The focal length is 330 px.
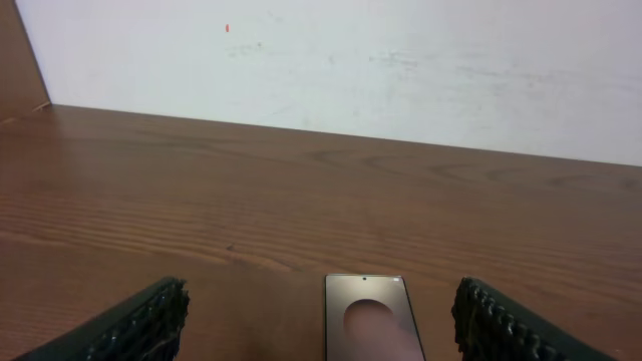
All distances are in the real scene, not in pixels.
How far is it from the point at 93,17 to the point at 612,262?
0.816 m

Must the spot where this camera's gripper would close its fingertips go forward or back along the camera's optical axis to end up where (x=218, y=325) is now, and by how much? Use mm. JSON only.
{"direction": "forward", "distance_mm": 168}

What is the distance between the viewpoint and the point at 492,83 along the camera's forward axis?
0.568 metres

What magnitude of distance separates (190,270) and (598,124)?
0.725 meters

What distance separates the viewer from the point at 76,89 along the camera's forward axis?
60.0 cm

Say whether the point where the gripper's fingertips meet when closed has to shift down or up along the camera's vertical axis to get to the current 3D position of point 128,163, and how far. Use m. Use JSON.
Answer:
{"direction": "up", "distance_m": 0.058}

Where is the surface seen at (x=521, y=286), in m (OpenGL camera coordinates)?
(0.198, -0.106, -0.324)

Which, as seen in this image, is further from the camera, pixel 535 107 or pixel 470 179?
pixel 535 107

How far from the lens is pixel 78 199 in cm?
38.2

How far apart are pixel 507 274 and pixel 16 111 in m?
0.778

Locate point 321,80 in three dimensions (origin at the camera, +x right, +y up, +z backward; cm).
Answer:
(-0.4, 17.8, -57.6)

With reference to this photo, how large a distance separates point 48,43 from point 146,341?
2.311 ft

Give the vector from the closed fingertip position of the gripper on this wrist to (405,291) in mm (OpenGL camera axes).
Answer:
(79, -71, -213)

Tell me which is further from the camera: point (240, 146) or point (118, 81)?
point (118, 81)

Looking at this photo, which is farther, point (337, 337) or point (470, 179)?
point (470, 179)

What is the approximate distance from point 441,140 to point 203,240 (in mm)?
477

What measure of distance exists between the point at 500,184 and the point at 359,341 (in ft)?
1.174

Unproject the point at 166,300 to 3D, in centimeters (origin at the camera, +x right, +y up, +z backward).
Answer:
(-4.2, -3.2, -8.7)

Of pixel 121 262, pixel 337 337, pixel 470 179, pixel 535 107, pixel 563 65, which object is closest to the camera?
pixel 337 337

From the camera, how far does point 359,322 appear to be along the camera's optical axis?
0.276m

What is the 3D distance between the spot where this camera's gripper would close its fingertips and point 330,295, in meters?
0.213

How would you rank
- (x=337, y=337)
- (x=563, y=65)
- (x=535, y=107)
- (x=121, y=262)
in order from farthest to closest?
(x=535, y=107) > (x=563, y=65) > (x=121, y=262) > (x=337, y=337)

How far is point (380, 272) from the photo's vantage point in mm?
326

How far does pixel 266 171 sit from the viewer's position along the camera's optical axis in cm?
46.9

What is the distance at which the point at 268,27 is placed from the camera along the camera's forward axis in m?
0.534

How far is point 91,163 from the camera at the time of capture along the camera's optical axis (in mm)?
448

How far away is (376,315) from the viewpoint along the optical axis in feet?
0.930
